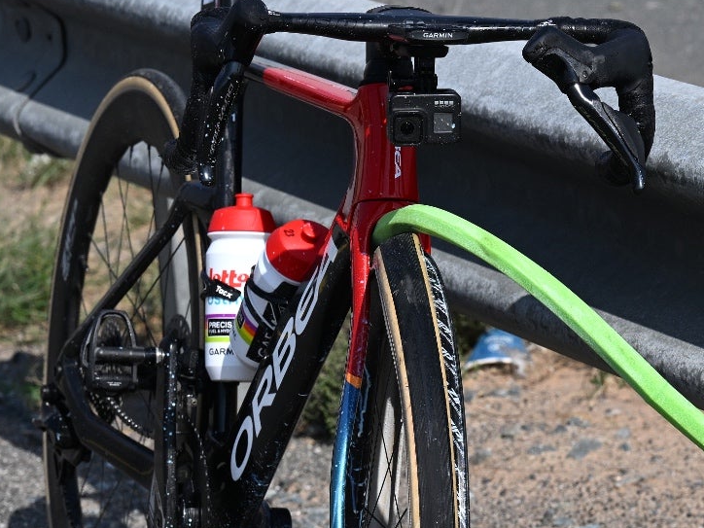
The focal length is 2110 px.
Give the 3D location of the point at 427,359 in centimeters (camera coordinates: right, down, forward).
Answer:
(10, 12, 268)

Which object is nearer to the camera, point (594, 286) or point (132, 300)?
point (594, 286)

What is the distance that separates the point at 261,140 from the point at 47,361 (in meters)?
0.60

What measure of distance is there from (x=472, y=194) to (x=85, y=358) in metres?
0.73

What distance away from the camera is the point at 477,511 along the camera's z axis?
4.13 m

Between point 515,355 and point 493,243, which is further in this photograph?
point 515,355

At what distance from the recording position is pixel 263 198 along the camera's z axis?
377cm

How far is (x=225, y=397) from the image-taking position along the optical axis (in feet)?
11.0

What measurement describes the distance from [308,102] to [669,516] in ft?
4.37

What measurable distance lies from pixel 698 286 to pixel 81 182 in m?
1.43

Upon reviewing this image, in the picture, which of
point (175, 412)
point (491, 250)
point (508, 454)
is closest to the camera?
point (491, 250)

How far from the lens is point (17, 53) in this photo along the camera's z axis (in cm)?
447

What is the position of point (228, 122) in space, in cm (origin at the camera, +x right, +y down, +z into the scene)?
(-19, -22, 331)

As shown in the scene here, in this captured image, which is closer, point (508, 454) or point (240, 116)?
point (240, 116)

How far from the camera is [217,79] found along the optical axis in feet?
10.5

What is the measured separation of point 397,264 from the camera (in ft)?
9.24

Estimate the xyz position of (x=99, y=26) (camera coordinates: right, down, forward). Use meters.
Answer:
(-0.49, -0.46, 4.17)

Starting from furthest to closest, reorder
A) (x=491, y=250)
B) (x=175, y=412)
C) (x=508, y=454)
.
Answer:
(x=508, y=454)
(x=175, y=412)
(x=491, y=250)

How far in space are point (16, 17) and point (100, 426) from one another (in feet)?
3.69

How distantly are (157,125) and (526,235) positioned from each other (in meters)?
0.74

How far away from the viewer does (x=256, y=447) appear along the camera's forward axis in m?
3.22

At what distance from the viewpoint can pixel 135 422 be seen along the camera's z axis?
366cm

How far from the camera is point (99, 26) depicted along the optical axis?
164 inches
